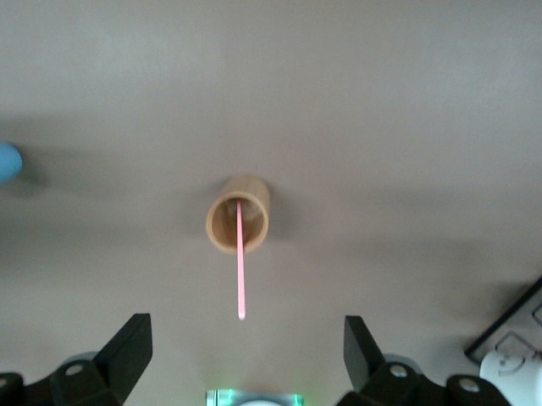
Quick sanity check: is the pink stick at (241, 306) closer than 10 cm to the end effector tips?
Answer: No
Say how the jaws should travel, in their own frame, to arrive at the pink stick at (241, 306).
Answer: 2.1 cm left / 7.4 cm down / 18.5 cm forward
